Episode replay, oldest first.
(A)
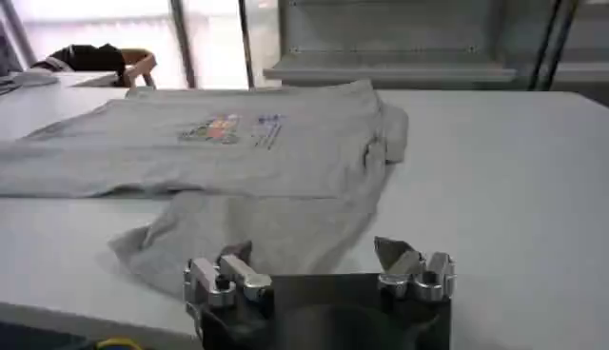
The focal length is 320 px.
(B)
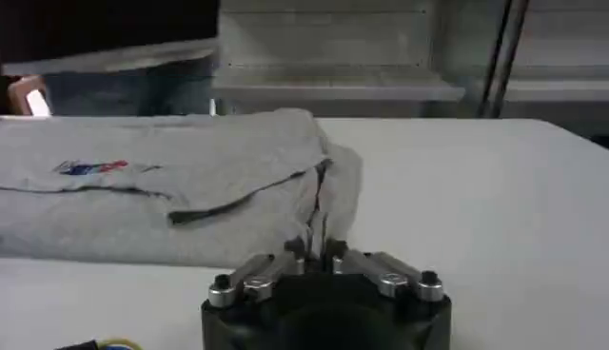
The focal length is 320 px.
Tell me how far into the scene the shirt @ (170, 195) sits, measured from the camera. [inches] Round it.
The depth is 11 in.
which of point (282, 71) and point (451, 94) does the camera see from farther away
Point (282, 71) lies farther out.
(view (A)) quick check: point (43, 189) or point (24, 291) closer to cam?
Closer: point (24, 291)
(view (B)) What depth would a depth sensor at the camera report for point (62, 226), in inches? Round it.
I'd estimate 10 in.
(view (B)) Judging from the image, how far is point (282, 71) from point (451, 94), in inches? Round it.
My estimate is 24 in.
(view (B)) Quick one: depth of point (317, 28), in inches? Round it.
50 in from the camera.
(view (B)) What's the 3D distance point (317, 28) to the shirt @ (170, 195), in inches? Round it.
Close to 46 in.
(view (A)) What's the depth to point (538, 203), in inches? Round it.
That's 12 in.
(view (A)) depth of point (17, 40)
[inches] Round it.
Roughly 81 in from the viewpoint.
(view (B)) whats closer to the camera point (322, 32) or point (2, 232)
point (2, 232)
